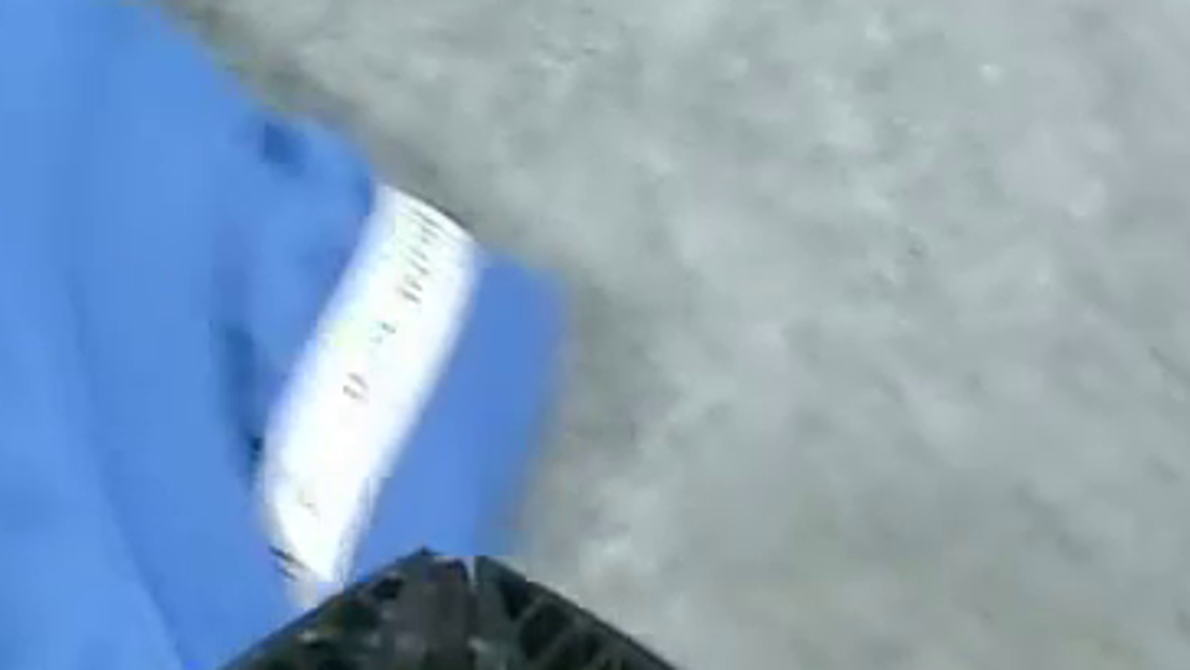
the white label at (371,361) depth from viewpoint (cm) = 19.1
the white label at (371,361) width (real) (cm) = 1.7
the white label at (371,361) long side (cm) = 4.9
